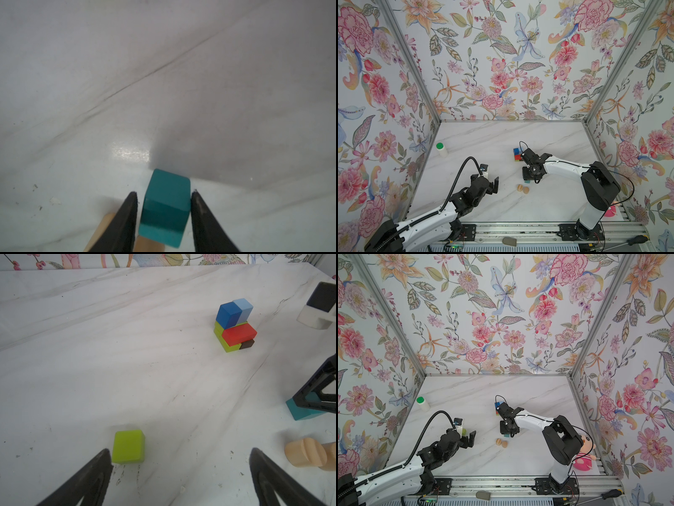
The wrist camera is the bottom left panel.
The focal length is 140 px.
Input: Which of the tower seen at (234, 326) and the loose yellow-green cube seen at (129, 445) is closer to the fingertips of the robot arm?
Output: loose yellow-green cube
